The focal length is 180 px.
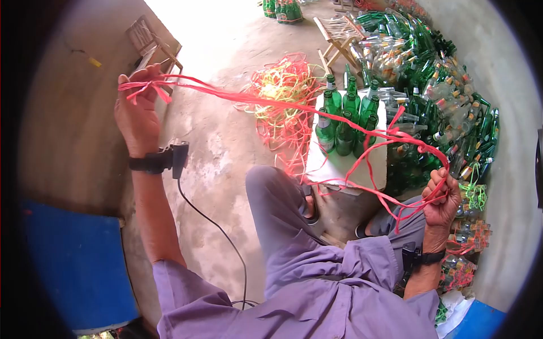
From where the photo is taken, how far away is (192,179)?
1.017 meters

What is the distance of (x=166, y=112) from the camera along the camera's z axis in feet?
4.182

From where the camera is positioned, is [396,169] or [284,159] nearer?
[396,169]

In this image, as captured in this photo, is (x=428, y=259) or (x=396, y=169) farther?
(x=396, y=169)

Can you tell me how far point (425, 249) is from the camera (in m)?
0.248

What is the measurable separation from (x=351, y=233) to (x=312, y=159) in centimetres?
43.0

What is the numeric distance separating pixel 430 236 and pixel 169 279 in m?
0.500

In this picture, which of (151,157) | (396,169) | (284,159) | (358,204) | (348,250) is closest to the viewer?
(151,157)

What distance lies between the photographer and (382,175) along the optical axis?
2.025 feet

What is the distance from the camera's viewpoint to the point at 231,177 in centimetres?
99.1

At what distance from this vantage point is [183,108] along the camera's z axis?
48.35 inches

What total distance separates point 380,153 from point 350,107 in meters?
0.239

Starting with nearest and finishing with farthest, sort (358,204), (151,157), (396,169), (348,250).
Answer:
(151,157) < (348,250) < (396,169) < (358,204)

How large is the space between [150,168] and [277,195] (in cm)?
31.0

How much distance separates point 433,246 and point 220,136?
117.6cm

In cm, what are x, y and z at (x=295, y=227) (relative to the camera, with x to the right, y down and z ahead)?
(3.3, 15.4, 45.0)

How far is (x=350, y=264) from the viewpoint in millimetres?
367

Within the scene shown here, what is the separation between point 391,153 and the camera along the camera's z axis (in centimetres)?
69.2

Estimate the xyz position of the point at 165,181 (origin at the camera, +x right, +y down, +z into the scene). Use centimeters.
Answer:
(-90.7, 9.3, 112.3)

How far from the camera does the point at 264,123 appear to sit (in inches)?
40.09

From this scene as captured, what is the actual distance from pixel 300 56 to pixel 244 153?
805 millimetres

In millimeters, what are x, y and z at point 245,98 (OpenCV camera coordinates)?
(-44, -83, 187)

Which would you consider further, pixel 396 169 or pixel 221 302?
pixel 396 169
